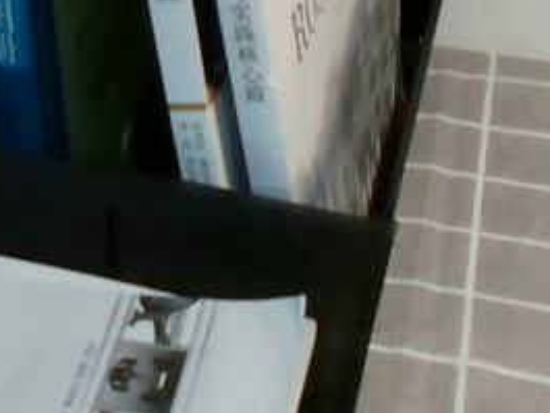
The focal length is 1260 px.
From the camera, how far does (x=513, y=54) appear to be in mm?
619

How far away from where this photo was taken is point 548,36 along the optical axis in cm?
61.3

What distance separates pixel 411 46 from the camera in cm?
55.1

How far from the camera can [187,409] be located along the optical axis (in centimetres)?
33.8

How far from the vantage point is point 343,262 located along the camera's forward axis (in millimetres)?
372

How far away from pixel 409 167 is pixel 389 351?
0.373 ft

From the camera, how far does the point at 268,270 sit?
37.8 centimetres

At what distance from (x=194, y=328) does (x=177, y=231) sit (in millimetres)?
32

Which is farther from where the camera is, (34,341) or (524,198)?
(524,198)

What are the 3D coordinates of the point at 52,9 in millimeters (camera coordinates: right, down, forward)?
(-72, -64, 412)

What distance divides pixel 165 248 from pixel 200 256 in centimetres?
1.1

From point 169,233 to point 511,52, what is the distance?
291 millimetres

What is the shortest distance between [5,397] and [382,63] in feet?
0.795

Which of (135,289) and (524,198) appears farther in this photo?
(524,198)

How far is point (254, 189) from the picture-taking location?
1.265 feet

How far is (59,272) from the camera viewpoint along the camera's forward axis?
0.375 m

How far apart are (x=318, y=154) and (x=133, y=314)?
8.8 centimetres

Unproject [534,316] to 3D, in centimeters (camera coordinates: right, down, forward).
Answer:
(9.5, 4.1, 47.7)

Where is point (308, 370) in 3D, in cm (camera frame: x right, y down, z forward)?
(1.1, 5.2, 40.1)

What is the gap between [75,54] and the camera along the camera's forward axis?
1.411 ft
